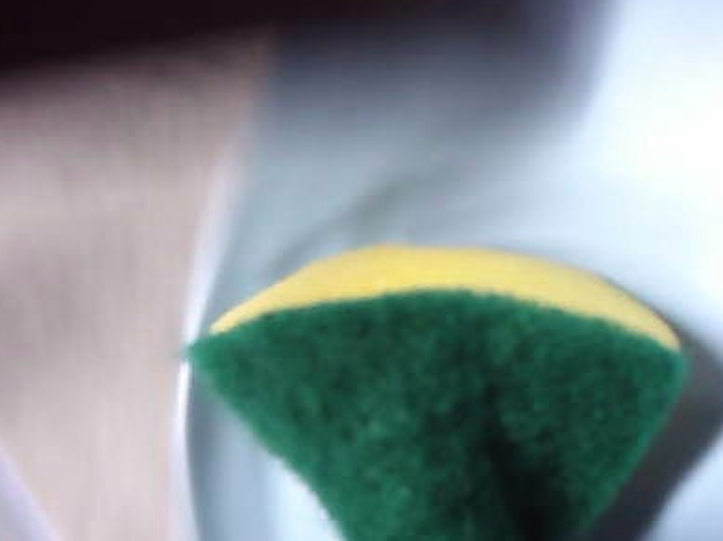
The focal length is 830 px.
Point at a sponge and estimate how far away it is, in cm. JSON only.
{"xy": [465, 399], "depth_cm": 9.3}
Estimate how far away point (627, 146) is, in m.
0.128
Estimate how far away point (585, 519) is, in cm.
10.5
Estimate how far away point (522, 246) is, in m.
0.144
